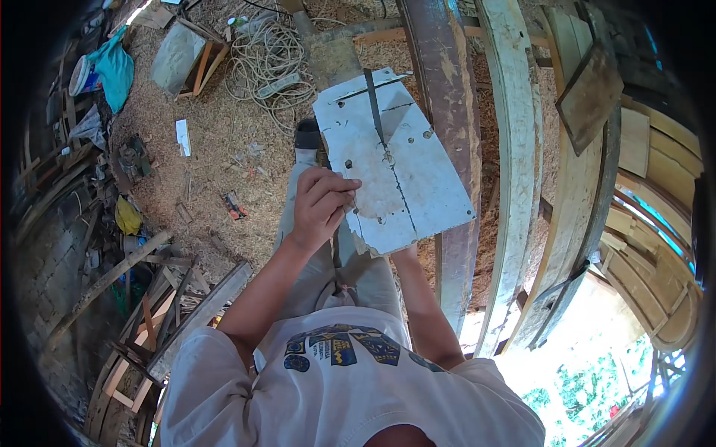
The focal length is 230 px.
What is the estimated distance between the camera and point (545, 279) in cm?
74.1

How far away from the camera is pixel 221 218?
1255mm

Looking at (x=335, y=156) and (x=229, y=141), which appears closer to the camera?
(x=335, y=156)

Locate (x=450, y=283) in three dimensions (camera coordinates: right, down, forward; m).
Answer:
(0.292, 0.173, 0.700)

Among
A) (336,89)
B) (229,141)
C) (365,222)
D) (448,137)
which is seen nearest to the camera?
(365,222)

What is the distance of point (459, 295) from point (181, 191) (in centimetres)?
161.1

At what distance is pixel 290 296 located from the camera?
47.4 centimetres

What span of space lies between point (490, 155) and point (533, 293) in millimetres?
656

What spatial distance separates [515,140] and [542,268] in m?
0.589

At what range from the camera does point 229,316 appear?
12.97 inches

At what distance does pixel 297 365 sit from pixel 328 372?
0.043m

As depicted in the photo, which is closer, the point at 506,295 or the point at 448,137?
the point at 448,137

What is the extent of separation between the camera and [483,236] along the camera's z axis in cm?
107.3

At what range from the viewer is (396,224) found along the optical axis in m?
0.323

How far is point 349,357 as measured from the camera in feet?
0.791

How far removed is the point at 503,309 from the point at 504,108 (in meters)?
0.816

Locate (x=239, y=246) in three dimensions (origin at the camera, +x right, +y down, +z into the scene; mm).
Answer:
(-810, 107, 1374)

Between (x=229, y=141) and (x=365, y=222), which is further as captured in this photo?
(x=229, y=141)

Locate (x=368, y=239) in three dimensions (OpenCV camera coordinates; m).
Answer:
(0.011, 0.013, 0.328)

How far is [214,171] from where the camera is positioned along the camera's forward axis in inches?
42.30

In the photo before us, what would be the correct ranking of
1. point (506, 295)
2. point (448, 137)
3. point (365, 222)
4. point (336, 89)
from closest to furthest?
point (365, 222)
point (336, 89)
point (448, 137)
point (506, 295)

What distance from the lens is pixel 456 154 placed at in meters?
0.461

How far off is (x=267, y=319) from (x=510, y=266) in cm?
76.7
